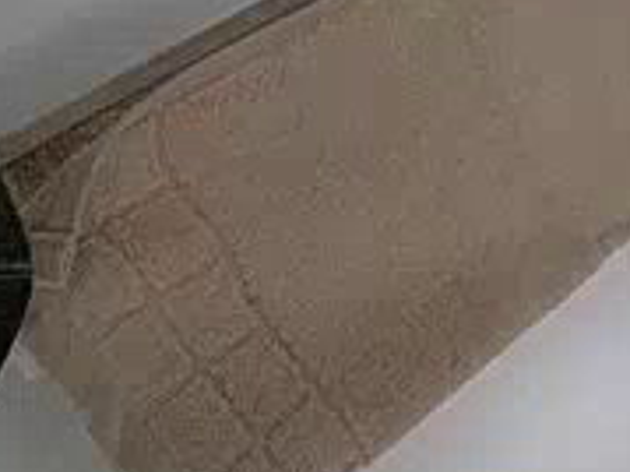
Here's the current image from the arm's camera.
Q1. The spot at x=227, y=459 or the towel at x=445, y=167: which one is farther away from the camera?
A1. Comparing the spot at x=227, y=459 with the towel at x=445, y=167, the object at greater depth is the towel at x=445, y=167.

Q2. What depth would a depth sensor at the camera report for the spot at x=209, y=86? A rough figure will do.
A2. The range from the camera to the spot at x=209, y=86 is 0.27 m.

Q3. Give me the range from the camera to the spot at x=582, y=456. A rough figure will do.
A3. By my estimate, the spot at x=582, y=456 is 0.35 m from the camera.

